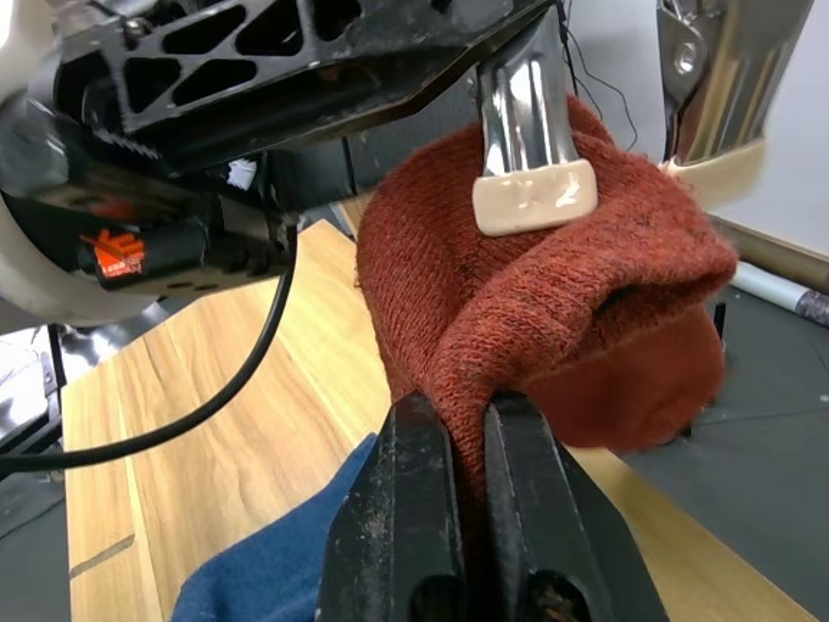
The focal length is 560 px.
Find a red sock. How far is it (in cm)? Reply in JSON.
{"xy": [550, 309], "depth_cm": 8.4}
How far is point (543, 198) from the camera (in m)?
0.095
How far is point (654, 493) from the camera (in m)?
0.257
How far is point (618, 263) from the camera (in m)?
0.086
